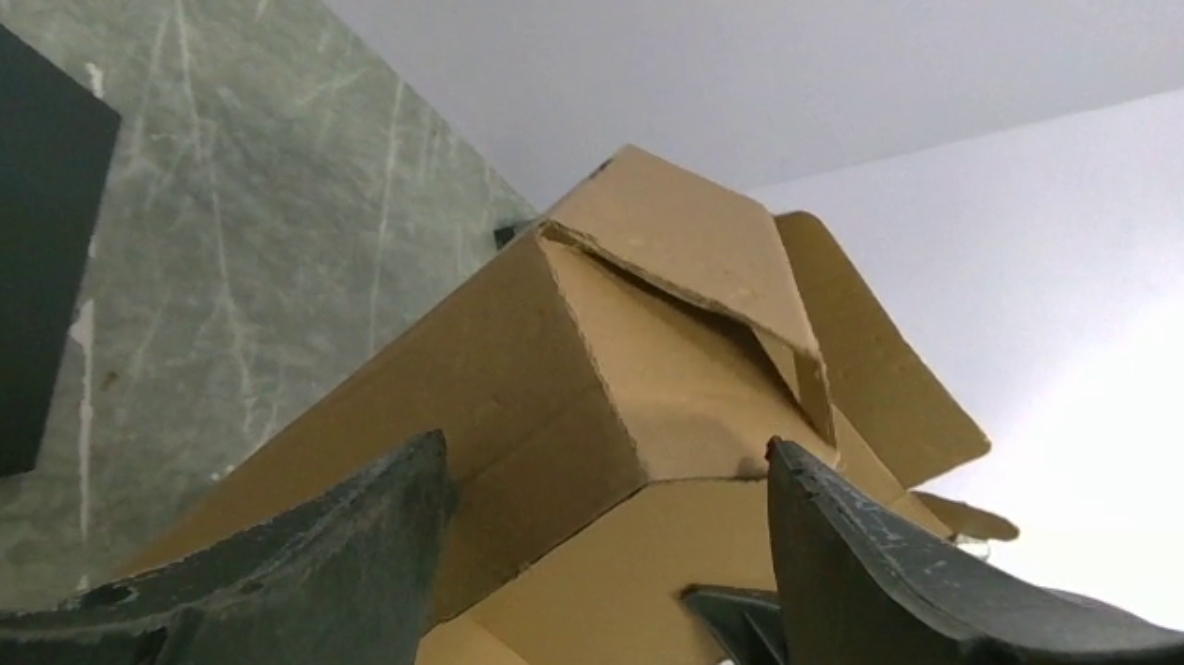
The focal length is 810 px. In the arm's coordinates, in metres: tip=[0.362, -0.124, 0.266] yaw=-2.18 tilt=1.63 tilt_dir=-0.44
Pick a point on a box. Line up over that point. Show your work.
Box: pixel (671, 331)
Where the gripper would land: (605, 450)
Error right in the picture ≈ 0.015 m
Error up in the picture ≈ 0.048 m
Picture right, in the arm's axes = (cos(yaw), sin(yaw)) = (cos(-2.18), sin(-2.18)) = (-0.572, -0.820)
Picture up, in the arm's axes = (-sin(yaw), cos(yaw)) = (0.820, -0.572)
Move = error right × picture right + error up × picture up = 0.015 × (-0.572, -0.820) + 0.048 × (0.820, -0.572) = (0.031, -0.040) m
Target = tip + move = (0.362, -0.124) + (0.031, -0.040) = (0.393, -0.164) m
Length of the move = √(0.031² + (-0.040)²) = 0.051 m
Already lined up (within 0.02 m)? 0.051 ≥ 0.02, so no
